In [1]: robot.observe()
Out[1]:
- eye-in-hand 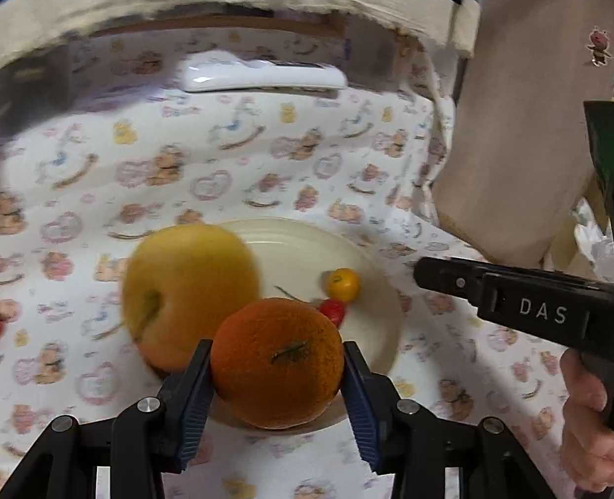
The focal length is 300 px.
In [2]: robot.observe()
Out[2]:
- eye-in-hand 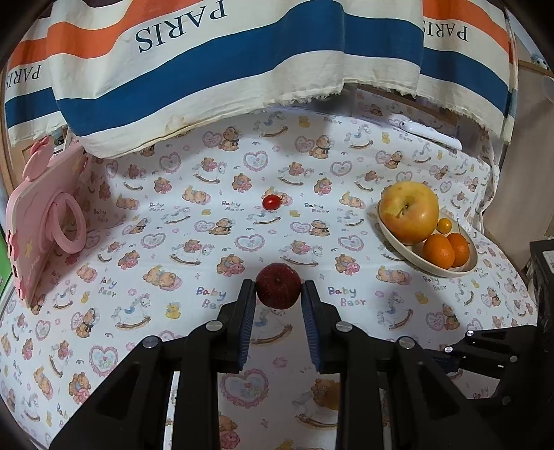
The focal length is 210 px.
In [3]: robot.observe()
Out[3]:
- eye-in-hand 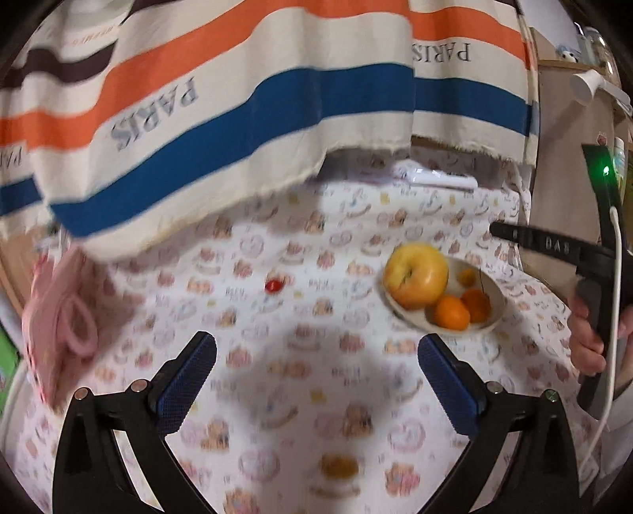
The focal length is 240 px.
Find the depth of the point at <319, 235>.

Around 13.8 inches.

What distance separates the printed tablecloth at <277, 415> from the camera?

Around 7.7 inches.

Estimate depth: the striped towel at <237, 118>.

Around 8.7 inches.

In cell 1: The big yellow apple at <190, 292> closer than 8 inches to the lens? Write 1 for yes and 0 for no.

1

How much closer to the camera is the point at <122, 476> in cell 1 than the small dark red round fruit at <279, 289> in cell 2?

2.9 inches.

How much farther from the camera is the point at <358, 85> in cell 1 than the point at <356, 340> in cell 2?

8.8 inches.

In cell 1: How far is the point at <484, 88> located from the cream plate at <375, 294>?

Around 12.2 inches.

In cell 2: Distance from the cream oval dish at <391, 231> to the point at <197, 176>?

Around 11.5 inches.

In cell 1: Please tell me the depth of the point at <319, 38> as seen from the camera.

Around 13.2 inches.

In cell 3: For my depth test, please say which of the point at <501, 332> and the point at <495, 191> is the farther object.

The point at <495, 191>.

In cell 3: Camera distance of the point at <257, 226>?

Around 13.0 inches.

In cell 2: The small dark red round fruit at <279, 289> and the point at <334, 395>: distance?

Around 4.0 inches.

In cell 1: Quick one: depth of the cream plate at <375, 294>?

Around 9.5 inches.

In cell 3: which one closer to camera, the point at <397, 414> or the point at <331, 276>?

The point at <397, 414>.

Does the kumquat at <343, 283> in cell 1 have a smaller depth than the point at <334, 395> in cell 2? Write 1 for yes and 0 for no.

0

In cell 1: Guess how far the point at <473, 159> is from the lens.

Around 14.1 inches.

